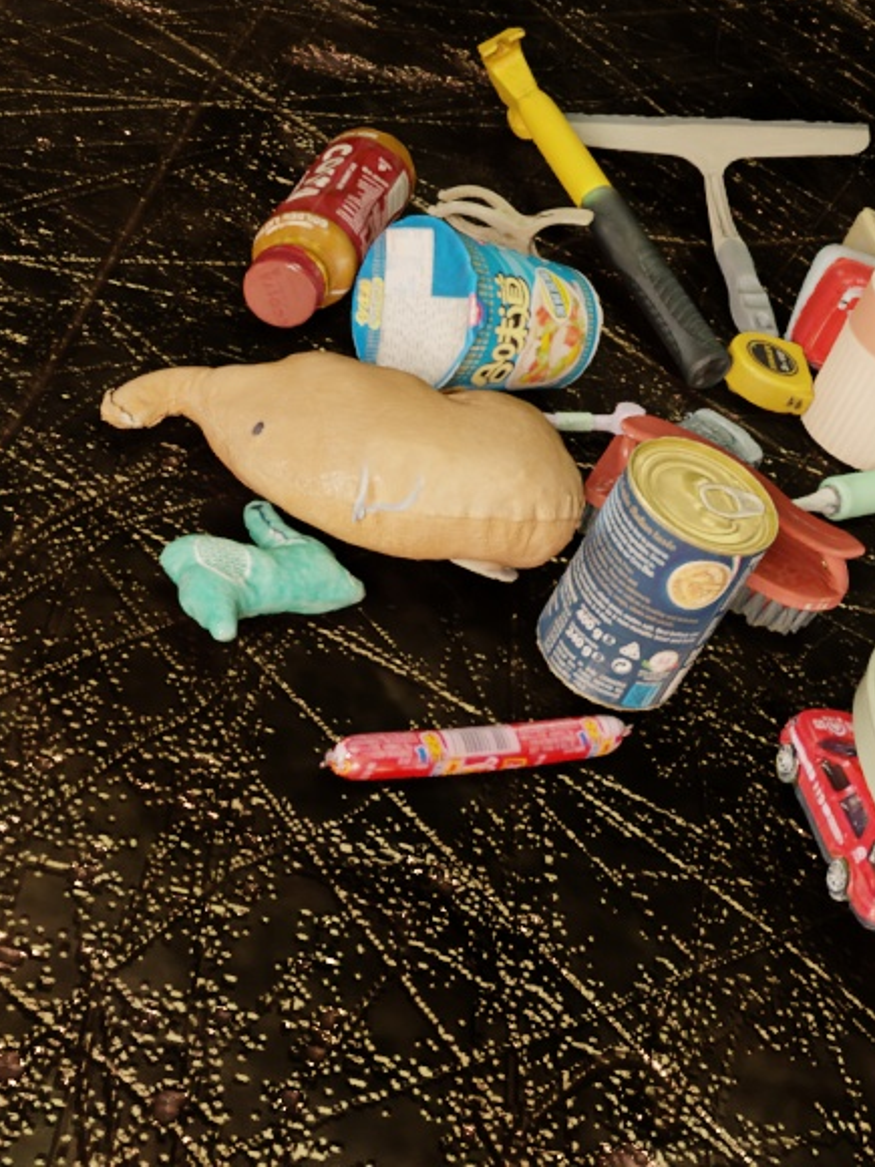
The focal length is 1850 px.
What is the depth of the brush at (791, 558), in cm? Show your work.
Edge pixels: (605, 448), (840, 604)
True size across the view ≈ 14.6 cm
Size in the image = √((840 − 605)² + (604 − 448)²) = 282 px
Depth = focal length × true size / size in the image = 1850 × 14.6 / 282 = 95.8 cm
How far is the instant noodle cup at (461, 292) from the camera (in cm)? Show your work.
Edge pixels: (358, 271), (593, 357)
True size across the view ≈ 13.6 cm
Size in the image = √((593 − 358)² + (357 − 271)²) = 250 px
Depth = focal length × true size / size in the image = 1850 × 13.6 / 250 = 100.6 cm
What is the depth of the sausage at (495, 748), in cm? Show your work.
Edge pixels: (325, 761), (623, 738)
True size across the view ≈ 12.8 cm
Size in the image = √((623 − 325)² + (761 − 738)²) = 299 px
Depth = focal length × true size / size in the image = 1850 × 12.8 / 299 = 79.2 cm
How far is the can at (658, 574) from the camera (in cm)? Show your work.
Edge pixels: (727, 455), (584, 697)
True size across the view ≈ 13.1 cm
Size in the image = √((727 − 584)² + (697 − 455)²) = 281 px
Depth = focal length × true size / size in the image = 1850 × 13.1 / 281 = 86.2 cm
